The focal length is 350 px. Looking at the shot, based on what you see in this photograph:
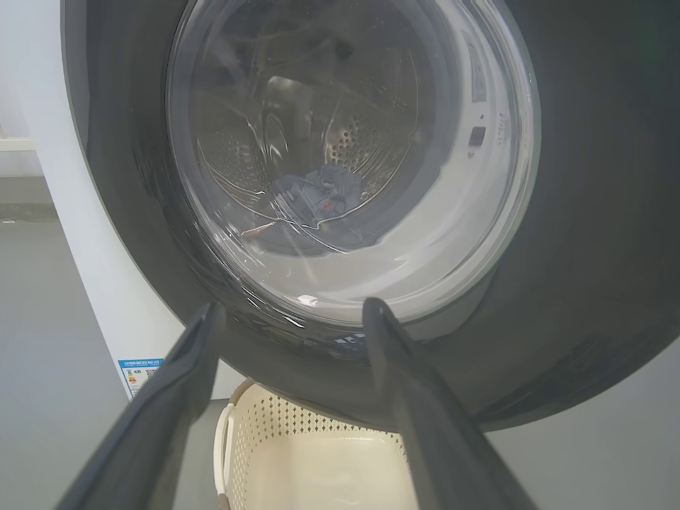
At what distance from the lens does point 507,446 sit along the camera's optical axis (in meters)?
0.57

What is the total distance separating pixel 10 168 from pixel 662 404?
1693mm

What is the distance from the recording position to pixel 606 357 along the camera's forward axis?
230 millimetres

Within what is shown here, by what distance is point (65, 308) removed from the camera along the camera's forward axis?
689 mm

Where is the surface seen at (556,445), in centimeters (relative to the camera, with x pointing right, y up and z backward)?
(35.0, -31.1, -59.4)

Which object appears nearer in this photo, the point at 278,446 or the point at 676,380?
the point at 278,446

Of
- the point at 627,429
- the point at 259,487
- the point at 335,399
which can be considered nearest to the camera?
the point at 335,399

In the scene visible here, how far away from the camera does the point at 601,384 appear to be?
8.82 inches

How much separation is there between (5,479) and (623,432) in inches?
38.53

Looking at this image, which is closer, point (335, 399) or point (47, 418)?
point (335, 399)

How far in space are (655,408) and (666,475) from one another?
0.490 ft

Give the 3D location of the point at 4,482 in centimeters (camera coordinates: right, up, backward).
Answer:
(-46.8, -32.2, -42.2)

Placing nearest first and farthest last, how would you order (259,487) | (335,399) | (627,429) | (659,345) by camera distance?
(659,345), (335,399), (259,487), (627,429)

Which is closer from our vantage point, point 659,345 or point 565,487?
point 659,345

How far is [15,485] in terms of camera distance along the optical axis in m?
0.42

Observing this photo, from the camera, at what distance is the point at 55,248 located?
0.85 metres

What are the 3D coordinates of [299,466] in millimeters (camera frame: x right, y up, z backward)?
(-60, -314, -513)

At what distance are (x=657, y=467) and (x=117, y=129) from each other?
88.7cm

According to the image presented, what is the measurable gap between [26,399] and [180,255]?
46.8cm

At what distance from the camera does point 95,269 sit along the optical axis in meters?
0.39

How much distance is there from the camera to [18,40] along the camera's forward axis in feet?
0.84

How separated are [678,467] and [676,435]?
0.07 metres

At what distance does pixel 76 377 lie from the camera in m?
0.57
